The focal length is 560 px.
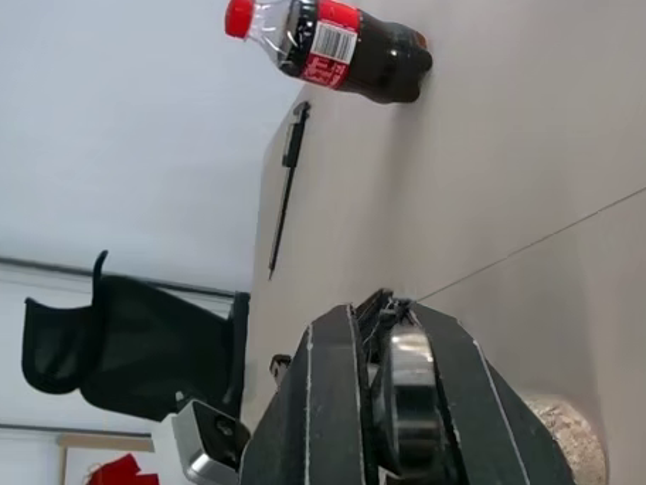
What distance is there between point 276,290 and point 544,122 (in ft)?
1.632

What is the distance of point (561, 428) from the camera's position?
241 mm

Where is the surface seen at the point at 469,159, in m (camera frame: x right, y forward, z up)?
(0.095, 0.369, 0.053)

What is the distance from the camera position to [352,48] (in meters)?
0.424

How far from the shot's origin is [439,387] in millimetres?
70

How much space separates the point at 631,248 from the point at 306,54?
273mm

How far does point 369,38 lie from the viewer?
1.408 ft

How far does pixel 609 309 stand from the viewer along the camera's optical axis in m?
0.239

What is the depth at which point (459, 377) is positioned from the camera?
7.1cm

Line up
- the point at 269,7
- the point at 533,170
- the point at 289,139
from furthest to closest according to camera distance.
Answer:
the point at 289,139 → the point at 269,7 → the point at 533,170

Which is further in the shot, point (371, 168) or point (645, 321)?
point (371, 168)

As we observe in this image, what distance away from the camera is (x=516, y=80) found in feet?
1.111

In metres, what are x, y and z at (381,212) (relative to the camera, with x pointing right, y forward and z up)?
(0.050, 0.479, 0.025)

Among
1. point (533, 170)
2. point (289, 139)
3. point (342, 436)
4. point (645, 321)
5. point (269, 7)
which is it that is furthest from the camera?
point (289, 139)

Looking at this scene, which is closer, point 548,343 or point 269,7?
point 548,343

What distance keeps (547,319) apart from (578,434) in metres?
0.057

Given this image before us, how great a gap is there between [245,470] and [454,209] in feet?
1.086

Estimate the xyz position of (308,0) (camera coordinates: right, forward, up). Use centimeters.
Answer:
(-1.1, 42.2, 17.6)

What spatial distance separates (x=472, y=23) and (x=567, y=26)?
0.105 meters

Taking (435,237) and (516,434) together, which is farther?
(435,237)

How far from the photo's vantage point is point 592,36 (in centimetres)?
28.6

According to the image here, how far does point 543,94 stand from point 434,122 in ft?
0.390

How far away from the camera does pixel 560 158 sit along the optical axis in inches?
11.36
